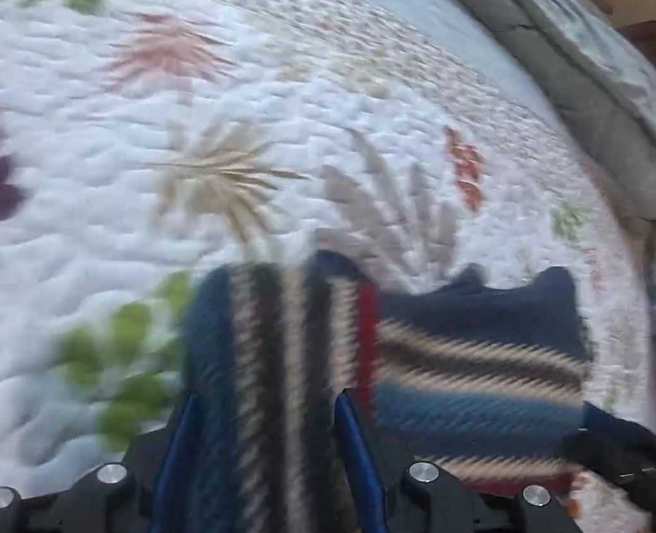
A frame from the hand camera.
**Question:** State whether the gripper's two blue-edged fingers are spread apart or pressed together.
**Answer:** The two blue-edged fingers are spread apart.

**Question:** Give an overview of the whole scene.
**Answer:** A striped knitted item in blue, cream, dark brown and red is at the gripper's fingers, above a white quilted cover with a leafy print. Greyish fabric is visible in the upper right, and the image is somewhat blurry.

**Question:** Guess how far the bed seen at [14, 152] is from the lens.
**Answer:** roughly 14.2 centimetres

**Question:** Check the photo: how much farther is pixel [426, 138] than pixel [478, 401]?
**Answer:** roughly 17.2 centimetres

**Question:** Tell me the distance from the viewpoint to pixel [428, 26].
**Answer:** roughly 47.1 centimetres

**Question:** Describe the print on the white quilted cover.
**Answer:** It has a botanical print of leaves and sprigs in green, tan, rust red and other muted colours.

